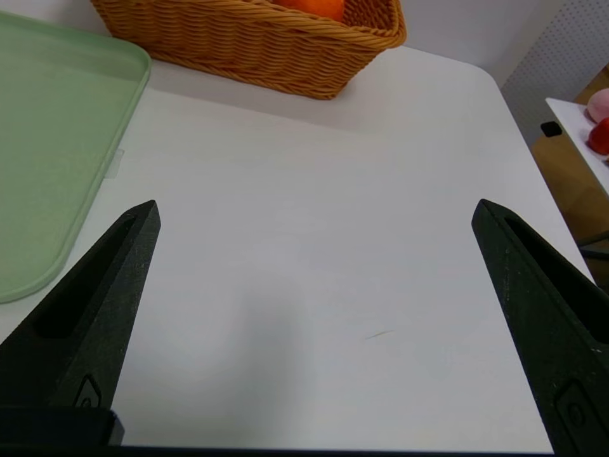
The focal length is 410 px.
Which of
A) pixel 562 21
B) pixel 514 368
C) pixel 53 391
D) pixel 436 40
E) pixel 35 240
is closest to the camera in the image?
pixel 53 391

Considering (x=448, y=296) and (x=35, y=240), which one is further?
(x=448, y=296)

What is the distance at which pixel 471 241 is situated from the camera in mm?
353

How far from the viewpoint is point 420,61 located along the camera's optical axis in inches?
21.23

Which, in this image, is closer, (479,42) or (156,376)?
(156,376)

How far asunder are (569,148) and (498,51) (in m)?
1.941

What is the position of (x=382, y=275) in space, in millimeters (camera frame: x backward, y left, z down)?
(-303, -56, 34)

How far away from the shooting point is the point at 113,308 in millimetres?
92

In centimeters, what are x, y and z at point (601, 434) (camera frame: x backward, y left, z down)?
(-7.7, -5.3, 3.7)

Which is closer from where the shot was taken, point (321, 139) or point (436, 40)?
point (321, 139)

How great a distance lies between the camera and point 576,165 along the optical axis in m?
2.083

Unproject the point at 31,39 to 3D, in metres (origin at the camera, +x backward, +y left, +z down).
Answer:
(-0.354, 0.245, -0.169)

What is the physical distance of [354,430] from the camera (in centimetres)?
22.6

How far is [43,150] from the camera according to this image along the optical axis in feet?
0.935

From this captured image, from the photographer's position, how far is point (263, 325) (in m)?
0.251

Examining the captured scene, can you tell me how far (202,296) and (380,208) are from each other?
170mm

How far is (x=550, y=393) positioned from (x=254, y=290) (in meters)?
0.193

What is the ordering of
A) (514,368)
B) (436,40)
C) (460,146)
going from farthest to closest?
(436,40), (460,146), (514,368)

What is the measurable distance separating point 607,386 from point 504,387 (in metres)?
0.223

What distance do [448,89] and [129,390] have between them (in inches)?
18.73

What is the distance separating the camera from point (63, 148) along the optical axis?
0.953 feet

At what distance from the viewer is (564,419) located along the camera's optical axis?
3.44 inches

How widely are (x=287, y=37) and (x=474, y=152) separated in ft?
0.745
